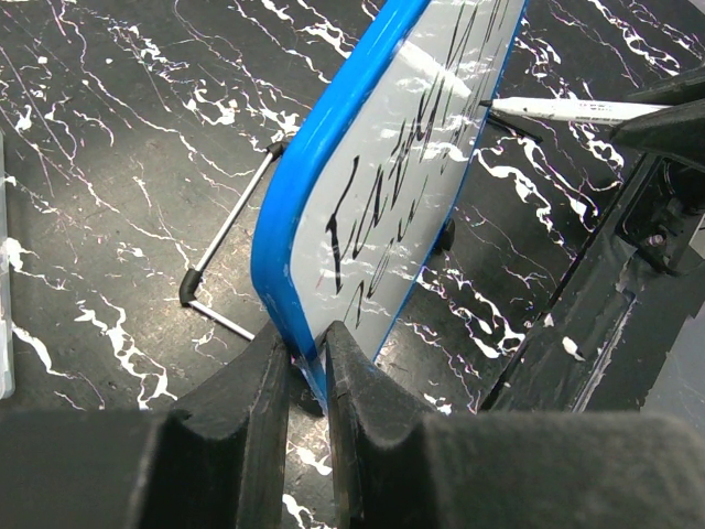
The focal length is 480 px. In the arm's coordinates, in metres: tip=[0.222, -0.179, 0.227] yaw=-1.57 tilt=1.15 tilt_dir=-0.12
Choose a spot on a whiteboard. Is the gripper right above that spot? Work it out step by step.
Whiteboard: at (353, 182)
Where the gripper would land: (306, 326)
Gap right in the image ≈ -0.005 m (measured in the arm's xy plane; from this camera angle, the point appears right of the landing spot)
Gap up in the image ≈ 0.020 m
Image right, in the arm's axes = (cos(yaw), sin(yaw)) = (cos(-1.57), sin(-1.57)) = (0.001, -1.000)
Image up, in the arm's axes = (-sin(yaw), cos(yaw)) = (1.000, 0.001)
Move = gap right × image right + gap up × image up = -0.005 × (0.001, -1.000) + 0.020 × (1.000, 0.001) = (0.020, 0.005) m
Goal = tip + move = (0.222, -0.179) + (0.020, 0.005) = (0.242, -0.174) m
Length of the move = √(0.020² + 0.005²) = 0.021 m
Lined up (within 0.02 m)? 0.021 ≥ 0.02, so no
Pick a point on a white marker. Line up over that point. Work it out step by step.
White marker: at (603, 112)
Where the gripper would land: (306, 326)
Gap right in the image ≈ 0.151 m
Gap up in the image ≈ 0.110 m
Image right, in the arm's axes = (cos(yaw), sin(yaw)) = (cos(-1.57), sin(-1.57)) = (0.001, -1.000)
Image up, in the arm's axes = (-sin(yaw), cos(yaw)) = (1.000, 0.001)
Move = gap right × image right + gap up × image up = 0.151 × (0.001, -1.000) + 0.110 × (1.000, 0.001) = (0.110, -0.151) m
Goal = tip + move = (0.222, -0.179) + (0.110, -0.151) = (0.332, -0.330) m
Length of the move = √(0.110² + (-0.151)²) = 0.187 m
Lined up before moving (within 0.02 m)? 0.187 ≥ 0.02, so no
